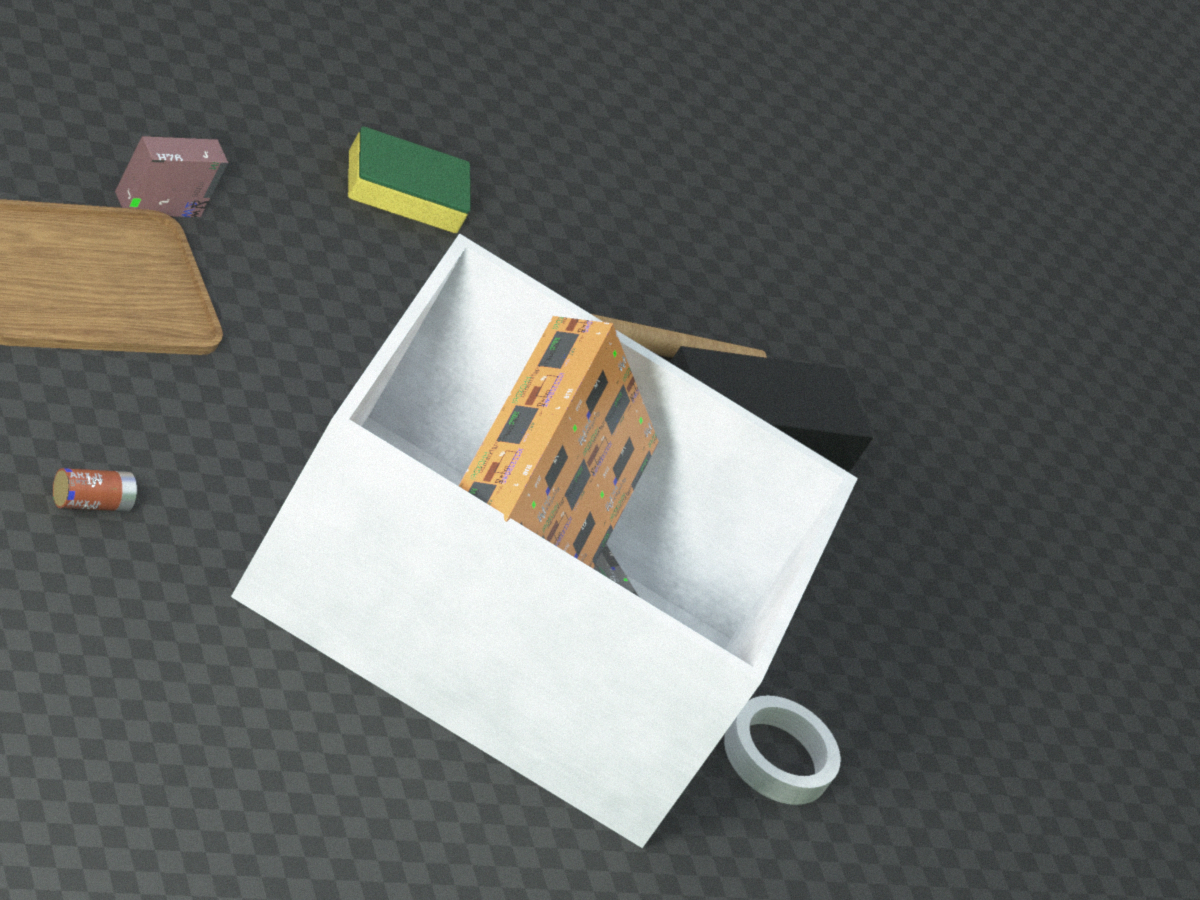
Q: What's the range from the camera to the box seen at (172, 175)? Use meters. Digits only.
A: 3.4
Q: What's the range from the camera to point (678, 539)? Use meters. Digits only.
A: 3.4
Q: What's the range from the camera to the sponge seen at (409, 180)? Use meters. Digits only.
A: 3.6
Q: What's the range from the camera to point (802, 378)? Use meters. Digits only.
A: 3.6
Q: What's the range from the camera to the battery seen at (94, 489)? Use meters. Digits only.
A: 3.1
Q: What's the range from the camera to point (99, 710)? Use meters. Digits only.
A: 3.0
